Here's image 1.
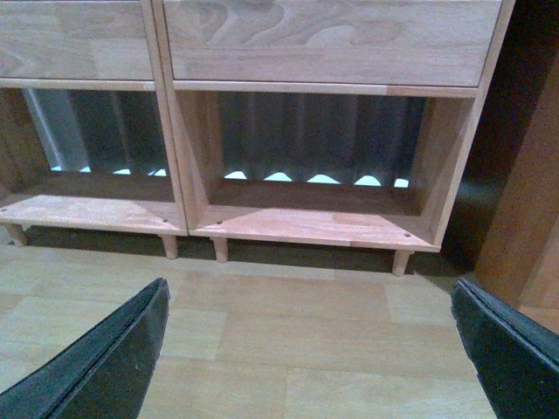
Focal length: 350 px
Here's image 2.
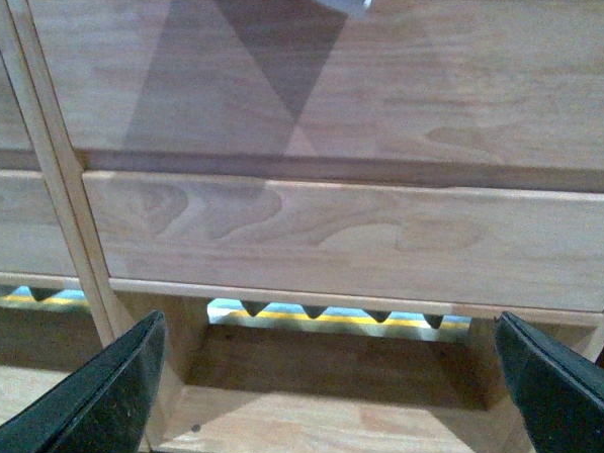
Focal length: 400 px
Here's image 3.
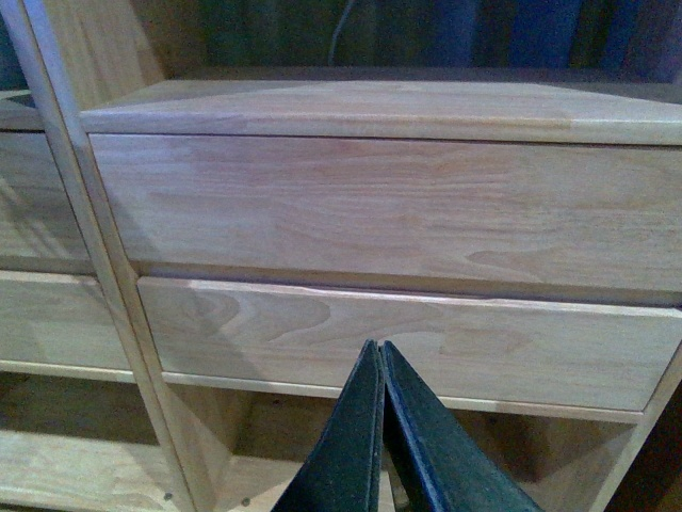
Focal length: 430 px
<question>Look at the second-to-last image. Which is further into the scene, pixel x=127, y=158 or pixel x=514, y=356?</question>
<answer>pixel x=127, y=158</answer>
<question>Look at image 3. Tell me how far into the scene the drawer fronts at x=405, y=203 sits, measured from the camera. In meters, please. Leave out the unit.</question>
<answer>0.368</answer>
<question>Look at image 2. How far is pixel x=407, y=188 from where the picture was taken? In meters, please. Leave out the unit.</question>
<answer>0.382</answer>
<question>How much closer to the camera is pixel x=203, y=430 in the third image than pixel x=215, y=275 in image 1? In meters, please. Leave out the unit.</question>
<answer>0.193</answer>
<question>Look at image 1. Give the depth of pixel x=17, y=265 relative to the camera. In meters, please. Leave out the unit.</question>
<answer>0.890</answer>
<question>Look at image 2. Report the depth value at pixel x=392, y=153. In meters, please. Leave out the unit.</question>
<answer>0.364</answer>
